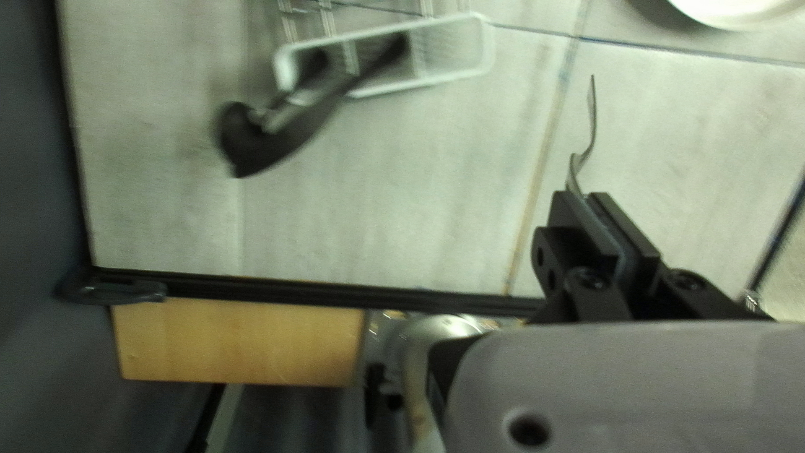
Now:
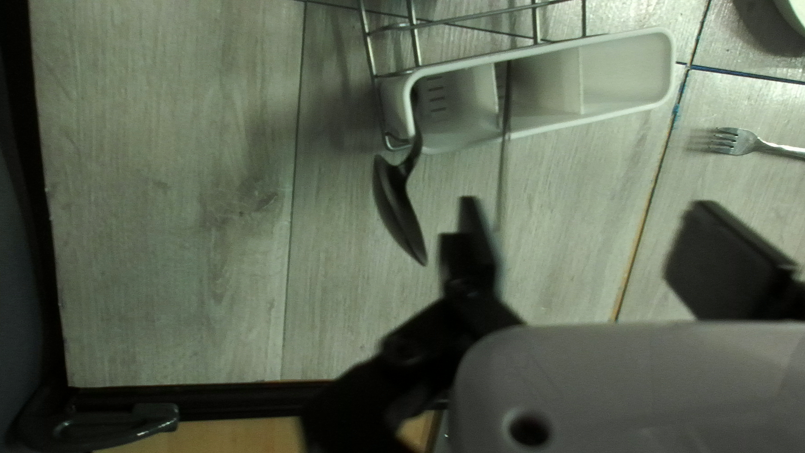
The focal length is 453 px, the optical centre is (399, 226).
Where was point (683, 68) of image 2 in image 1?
[568, 40]
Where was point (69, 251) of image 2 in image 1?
[90, 169]
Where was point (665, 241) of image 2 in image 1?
[562, 188]
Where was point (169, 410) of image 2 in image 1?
[158, 286]
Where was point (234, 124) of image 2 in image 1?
[196, 81]
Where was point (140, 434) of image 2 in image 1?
[140, 298]
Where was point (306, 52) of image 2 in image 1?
[245, 27]
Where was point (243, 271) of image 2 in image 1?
[210, 191]
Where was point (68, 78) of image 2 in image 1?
[84, 47]
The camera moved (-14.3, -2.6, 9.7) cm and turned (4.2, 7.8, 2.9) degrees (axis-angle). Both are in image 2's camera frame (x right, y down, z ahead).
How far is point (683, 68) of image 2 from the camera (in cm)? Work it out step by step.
In image 1: (568, 40)
Lens distortion: small
Corrected for the turn = (568, 40) rotated by (-4.2, -7.8, -2.9) degrees = (489, 78)
Disparity in x = 489 - 683 = -194 px
Pixels from centre = 489 - 399 = 90 px
Depth = (focal length · move right - pixels from centre · move ahead) / disparity = (453 · (-14.3) - 90 · 9.7) / (-194) = (-6477.9 - 873) / (-194) = -7350.9 / (-194) = 37.9 cm
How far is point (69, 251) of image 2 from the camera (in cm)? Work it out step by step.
In image 1: (90, 169)
Lens distortion: small
Corrected for the turn = (90, 169) rotated by (-4.2, -7.8, -2.9) degrees = (-10, 217)
Disparity in x = -10 - 69 = -79 px
Pixels from centre = -10 - 399 = -409 px
Depth = (focal length · move right - pixels from centre · move ahead) / disparity = (453 · (-14.3) - (-409) · 9.7) / (-79) = (-6477.9 - (-3967.3)) / (-79) = -2510.6 / (-79) = 31.8 cm
